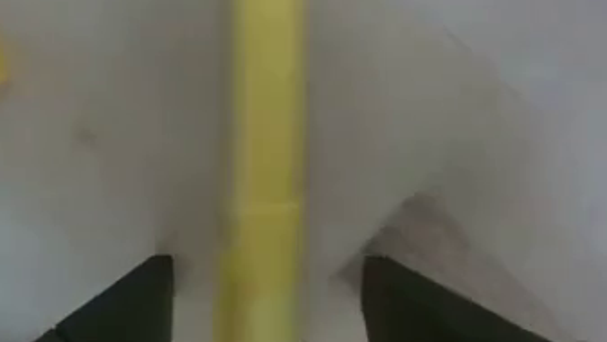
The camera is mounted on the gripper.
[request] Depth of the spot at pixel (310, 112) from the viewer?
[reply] about 10.0 centimetres
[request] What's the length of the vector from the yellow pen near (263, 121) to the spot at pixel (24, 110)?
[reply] about 4.1 centimetres
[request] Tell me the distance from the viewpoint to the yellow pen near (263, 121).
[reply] about 9.9 centimetres
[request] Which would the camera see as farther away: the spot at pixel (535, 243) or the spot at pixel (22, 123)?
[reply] the spot at pixel (535, 243)
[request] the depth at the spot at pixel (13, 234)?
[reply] about 10.1 centimetres
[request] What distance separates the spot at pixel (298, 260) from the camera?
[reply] about 11.0 centimetres
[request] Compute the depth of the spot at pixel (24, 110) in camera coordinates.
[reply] about 9.4 centimetres
